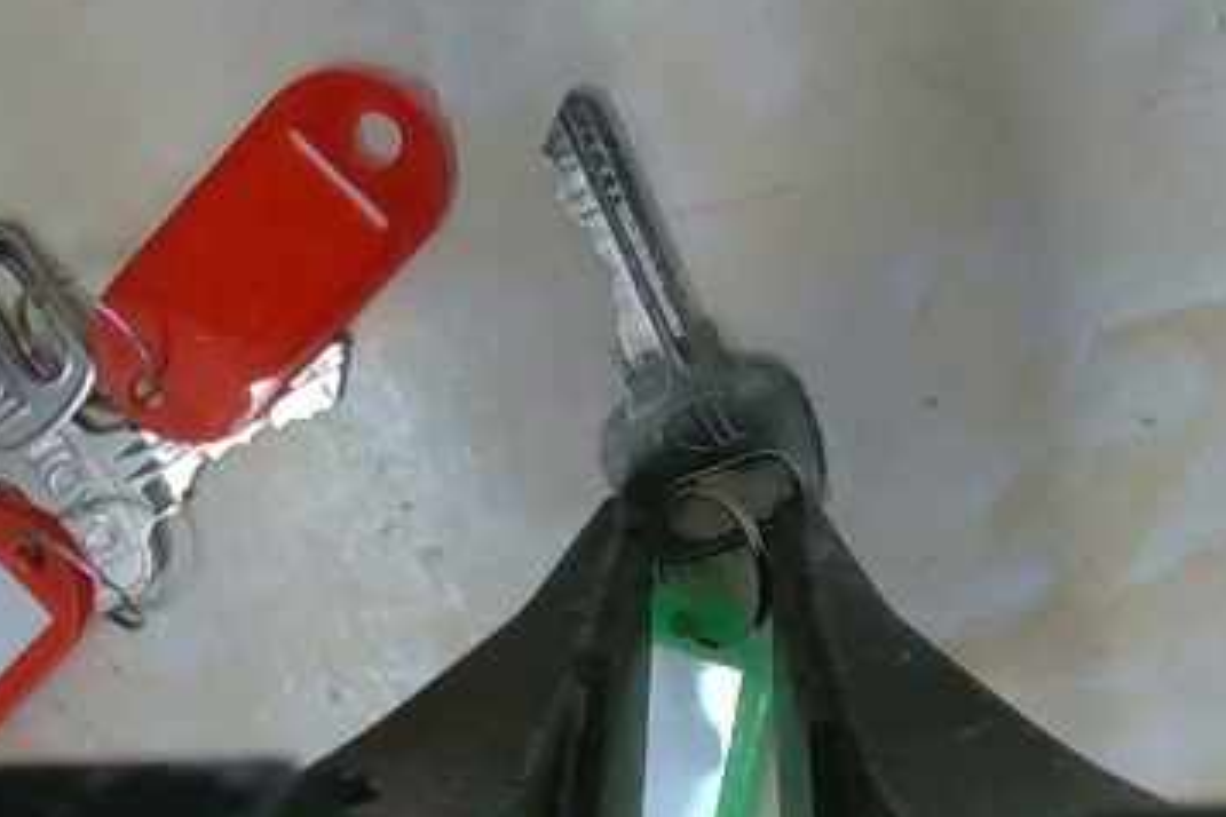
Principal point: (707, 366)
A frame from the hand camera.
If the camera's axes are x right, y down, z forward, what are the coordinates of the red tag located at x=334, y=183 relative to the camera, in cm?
(-4.0, -2.0, 14.5)
